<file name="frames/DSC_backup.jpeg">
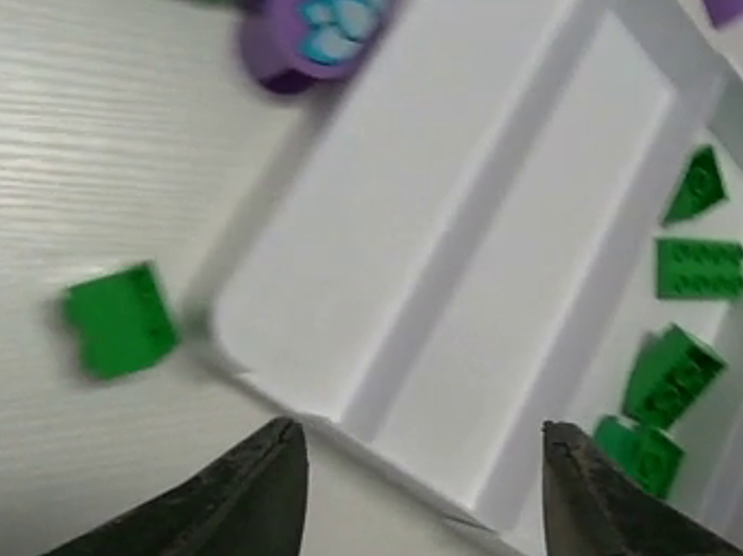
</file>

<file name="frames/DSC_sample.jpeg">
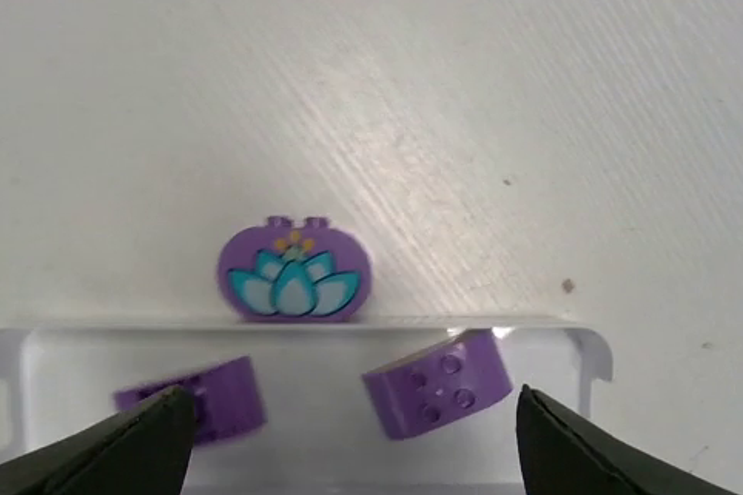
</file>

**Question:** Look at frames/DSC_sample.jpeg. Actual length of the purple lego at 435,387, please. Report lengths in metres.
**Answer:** 0.061 meters

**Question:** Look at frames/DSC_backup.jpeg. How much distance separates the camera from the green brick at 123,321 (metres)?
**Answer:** 0.268 meters

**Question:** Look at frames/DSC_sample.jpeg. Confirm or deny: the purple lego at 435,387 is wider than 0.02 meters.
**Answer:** yes

